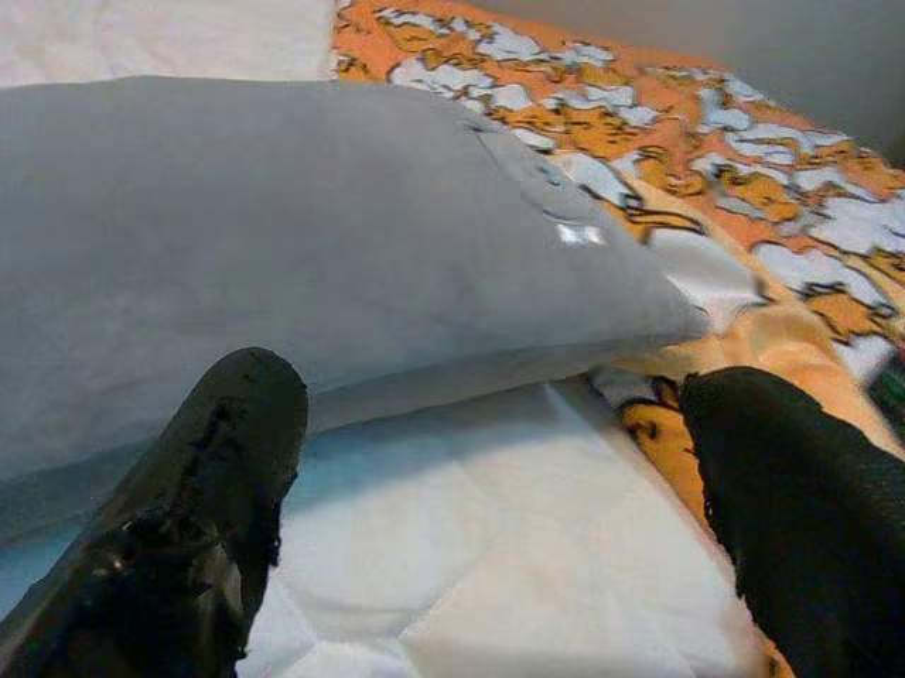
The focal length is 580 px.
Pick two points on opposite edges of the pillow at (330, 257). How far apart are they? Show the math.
Physical size ≈ 16.2 cm
Opposite edges: (304, 83), (355, 420)
Apparent size = √((355 - 304)² + (420 - 83)²) = 341 px
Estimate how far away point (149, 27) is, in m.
0.727
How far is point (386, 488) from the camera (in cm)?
27.7
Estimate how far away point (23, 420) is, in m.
0.176
